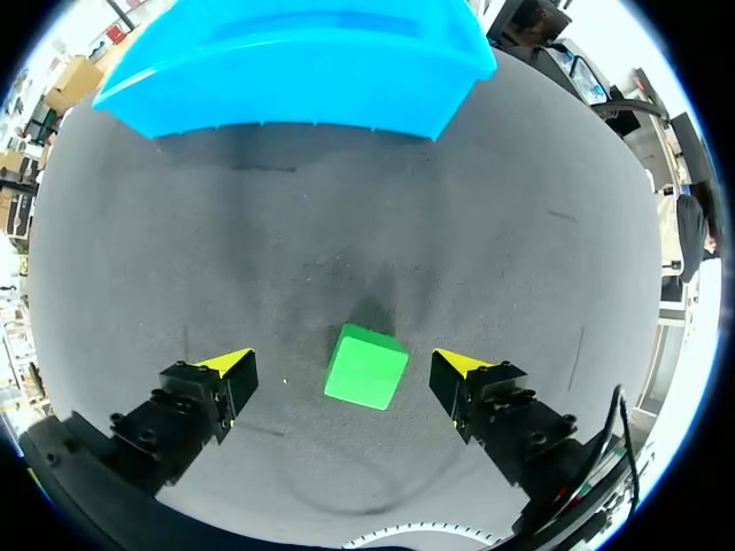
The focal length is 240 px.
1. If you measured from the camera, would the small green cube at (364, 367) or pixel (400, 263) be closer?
The small green cube at (364, 367).
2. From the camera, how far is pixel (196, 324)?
4.6 inches.
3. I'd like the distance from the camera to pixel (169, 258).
4.7 inches.
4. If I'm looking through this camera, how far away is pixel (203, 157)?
4.7 inches.
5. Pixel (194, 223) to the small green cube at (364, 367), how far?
4.8 inches.
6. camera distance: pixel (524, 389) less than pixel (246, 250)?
Yes.
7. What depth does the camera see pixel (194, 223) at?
4.7 inches.
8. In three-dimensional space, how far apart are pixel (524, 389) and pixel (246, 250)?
5.6 inches.
